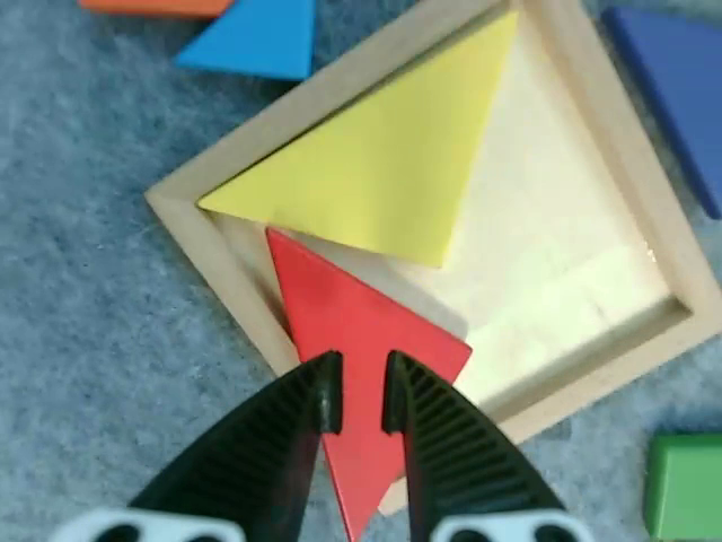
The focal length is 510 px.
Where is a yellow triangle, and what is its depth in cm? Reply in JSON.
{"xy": [384, 180], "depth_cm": 13.4}
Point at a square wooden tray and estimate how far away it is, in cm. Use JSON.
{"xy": [328, 98], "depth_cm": 13.0}
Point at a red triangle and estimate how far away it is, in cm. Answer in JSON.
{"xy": [368, 338], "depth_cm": 14.1}
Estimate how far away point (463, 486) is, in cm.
8.4
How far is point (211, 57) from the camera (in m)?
0.127
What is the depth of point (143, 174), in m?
0.142
